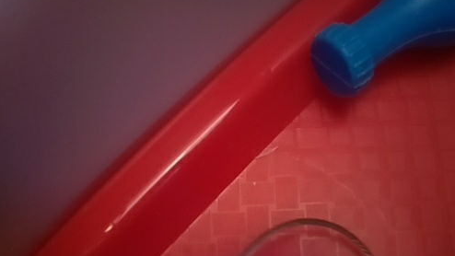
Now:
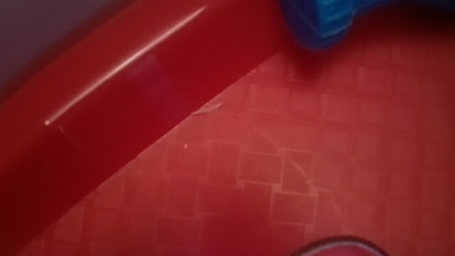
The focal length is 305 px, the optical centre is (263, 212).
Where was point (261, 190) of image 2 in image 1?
[319, 208]
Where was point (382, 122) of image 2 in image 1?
[404, 141]
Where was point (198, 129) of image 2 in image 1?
[262, 169]
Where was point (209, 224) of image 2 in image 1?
[283, 241]
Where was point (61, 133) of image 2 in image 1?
[168, 186]
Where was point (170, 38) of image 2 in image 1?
[240, 105]
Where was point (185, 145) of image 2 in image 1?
[254, 183]
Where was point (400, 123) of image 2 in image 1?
[418, 140]
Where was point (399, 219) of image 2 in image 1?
[432, 215]
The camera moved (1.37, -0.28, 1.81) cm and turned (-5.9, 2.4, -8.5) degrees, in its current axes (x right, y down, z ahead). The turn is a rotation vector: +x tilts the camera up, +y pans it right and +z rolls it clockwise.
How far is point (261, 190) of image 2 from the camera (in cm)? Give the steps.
In image 1: (319, 208)
Lens distortion: small
Without the rotation = (319, 208) rotated by (5.9, -2.4, 8.5) degrees = (308, 184)
Parallax in x = 308 - 261 = 47 px
Pixels from centre = 308 - 263 = 45 px
Depth = (focal length * move right - pixels from centre * move ahead) / parallax = (305 * 1.37 - 45 * 1.81) / 47 = (417.85 - 81.45) / 47 = 336.4 / 47 = 7.2 cm
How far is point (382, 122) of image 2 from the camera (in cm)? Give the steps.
In image 1: (404, 141)
Lens distortion: small
Without the rotation = (404, 141) rotated by (5.9, -2.4, 8.5) degrees = (403, 130)
Parallax in x = 403 - 382 = 21 px
Pixels from centre = 403 - 263 = 140 px
Depth = (focal length * move right - pixels from centre * move ahead) / parallax = (305 * 1.37 - 140 * 1.81) / 21 = (417.85 - 253.4) / 21 = 164.45 / 21 = 7.8 cm
